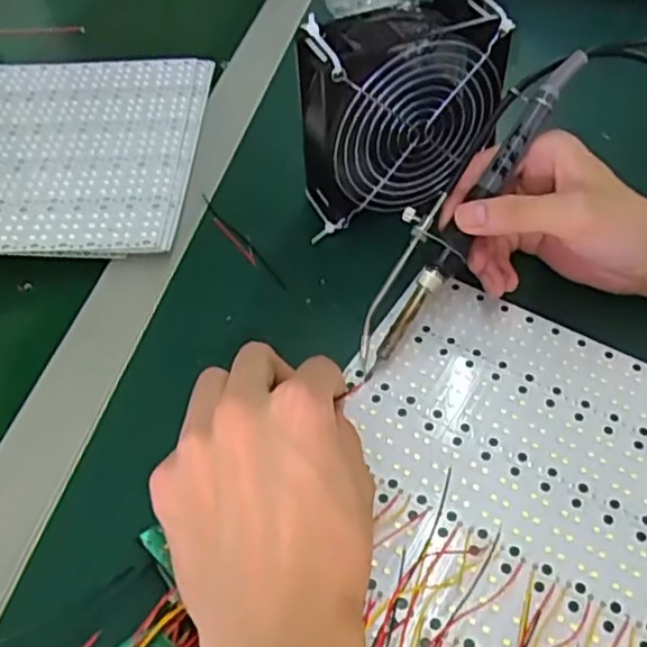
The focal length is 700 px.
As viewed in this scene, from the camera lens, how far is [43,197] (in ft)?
1.528

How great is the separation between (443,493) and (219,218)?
0.232 meters

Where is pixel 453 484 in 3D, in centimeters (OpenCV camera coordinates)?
(6.3, 7.8, 33.3)

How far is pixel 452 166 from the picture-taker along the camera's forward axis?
44.2 centimetres

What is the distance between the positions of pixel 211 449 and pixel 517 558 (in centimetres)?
14.6

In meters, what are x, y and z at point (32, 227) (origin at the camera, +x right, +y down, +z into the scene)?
(-0.174, -0.058, 0.441)

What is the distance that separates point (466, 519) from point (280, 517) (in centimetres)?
10.6

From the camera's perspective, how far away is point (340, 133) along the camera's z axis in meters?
0.394

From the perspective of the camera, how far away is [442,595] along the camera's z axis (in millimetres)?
303

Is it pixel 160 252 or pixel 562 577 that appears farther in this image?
pixel 160 252

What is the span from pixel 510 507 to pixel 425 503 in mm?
40

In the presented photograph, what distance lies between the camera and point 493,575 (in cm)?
30.4

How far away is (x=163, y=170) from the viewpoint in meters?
0.481

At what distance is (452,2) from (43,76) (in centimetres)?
34.1

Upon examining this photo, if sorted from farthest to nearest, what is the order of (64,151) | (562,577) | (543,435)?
(64,151), (543,435), (562,577)

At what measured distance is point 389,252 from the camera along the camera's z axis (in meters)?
0.442

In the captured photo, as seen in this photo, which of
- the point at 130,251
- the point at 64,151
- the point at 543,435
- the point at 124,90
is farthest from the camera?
the point at 124,90

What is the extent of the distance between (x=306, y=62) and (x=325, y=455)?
229mm

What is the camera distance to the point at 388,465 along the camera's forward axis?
0.341 m

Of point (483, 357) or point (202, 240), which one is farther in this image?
point (202, 240)

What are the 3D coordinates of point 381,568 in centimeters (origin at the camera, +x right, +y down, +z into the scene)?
(2.6, 10.8, 31.0)

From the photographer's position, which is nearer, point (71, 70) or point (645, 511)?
point (645, 511)

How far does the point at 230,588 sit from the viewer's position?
252 mm
